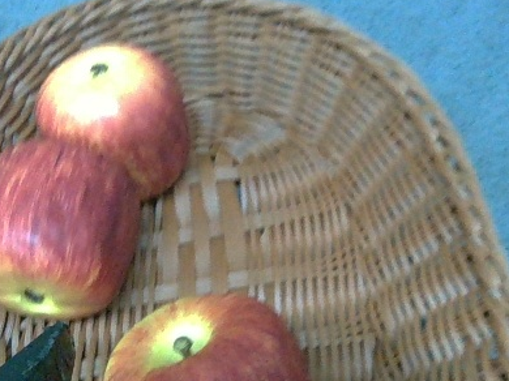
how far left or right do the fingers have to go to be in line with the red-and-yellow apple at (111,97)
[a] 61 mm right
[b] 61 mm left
[b] 61 mm left
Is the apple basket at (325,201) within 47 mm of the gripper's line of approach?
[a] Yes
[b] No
[b] No
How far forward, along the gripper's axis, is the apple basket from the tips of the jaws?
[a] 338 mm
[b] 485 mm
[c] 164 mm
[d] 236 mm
[c] 164 mm
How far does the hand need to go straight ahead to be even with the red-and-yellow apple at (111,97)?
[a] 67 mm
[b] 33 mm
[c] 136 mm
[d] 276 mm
[c] 136 mm
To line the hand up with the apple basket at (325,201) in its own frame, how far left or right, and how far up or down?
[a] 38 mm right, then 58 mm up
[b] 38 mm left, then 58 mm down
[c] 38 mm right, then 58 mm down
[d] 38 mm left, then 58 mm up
[c] 38 mm right, then 58 mm down
